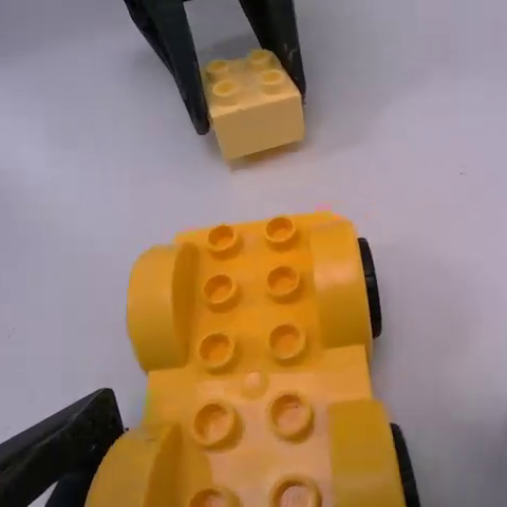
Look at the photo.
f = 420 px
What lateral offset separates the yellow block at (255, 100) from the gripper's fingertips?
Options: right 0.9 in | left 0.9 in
left 0.9 in
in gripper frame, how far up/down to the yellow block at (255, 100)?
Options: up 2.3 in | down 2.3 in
up 2.3 in
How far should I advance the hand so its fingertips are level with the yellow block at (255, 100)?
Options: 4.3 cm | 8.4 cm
8.4 cm
